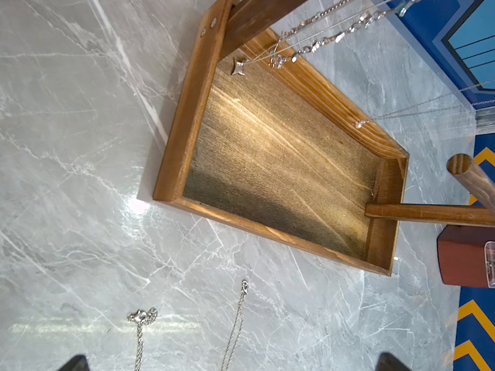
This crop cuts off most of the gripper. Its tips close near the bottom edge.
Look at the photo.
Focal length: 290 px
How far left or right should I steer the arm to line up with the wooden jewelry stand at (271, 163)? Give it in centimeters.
right by 3.6cm
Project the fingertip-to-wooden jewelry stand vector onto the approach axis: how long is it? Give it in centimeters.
roughly 20.8cm
